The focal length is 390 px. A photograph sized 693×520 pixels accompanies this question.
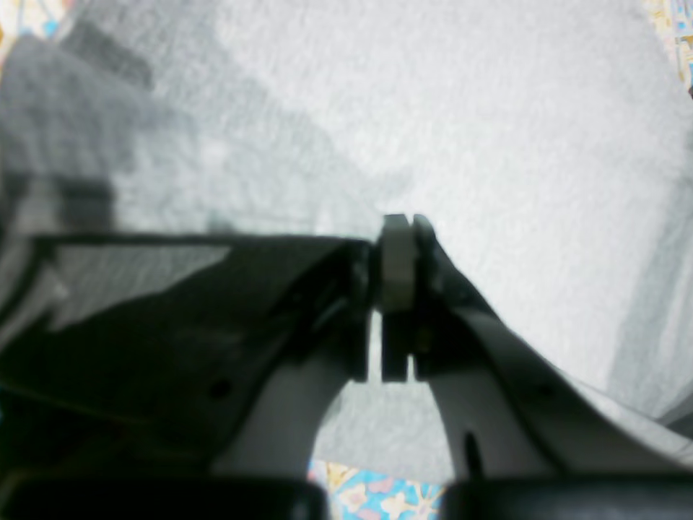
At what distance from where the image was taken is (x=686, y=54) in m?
0.394

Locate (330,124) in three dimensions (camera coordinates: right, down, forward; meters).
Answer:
(-0.007, -0.062, 0.182)

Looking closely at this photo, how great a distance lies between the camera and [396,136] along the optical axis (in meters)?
0.200

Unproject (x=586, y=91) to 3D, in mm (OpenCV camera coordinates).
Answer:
(187, -132, 286)

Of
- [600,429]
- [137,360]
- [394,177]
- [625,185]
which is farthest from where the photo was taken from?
[625,185]

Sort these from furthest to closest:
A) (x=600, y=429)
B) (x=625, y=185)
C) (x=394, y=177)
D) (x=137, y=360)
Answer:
1. (x=625, y=185)
2. (x=394, y=177)
3. (x=137, y=360)
4. (x=600, y=429)

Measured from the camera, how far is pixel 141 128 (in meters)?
0.136

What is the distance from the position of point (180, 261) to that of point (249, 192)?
0.114 feet

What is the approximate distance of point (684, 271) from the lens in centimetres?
38.3

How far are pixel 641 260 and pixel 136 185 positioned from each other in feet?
1.302

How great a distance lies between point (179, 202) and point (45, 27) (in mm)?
62

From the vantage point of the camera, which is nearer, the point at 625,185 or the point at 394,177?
the point at 394,177

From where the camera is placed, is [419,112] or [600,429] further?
[419,112]

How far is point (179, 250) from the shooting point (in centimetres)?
14.1

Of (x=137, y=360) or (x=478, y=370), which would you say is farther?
(x=137, y=360)

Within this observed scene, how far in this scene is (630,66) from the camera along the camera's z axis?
0.326m

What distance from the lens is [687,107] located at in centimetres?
39.1

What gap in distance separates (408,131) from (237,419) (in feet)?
0.582

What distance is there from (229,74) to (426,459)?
20.5cm

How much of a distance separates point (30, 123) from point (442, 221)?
17.1 centimetres

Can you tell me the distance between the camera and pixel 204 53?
0.154 meters

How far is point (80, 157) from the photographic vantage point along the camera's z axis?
0.415 ft

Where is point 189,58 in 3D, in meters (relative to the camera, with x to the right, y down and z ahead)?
(-0.057, -0.074, 0.152)
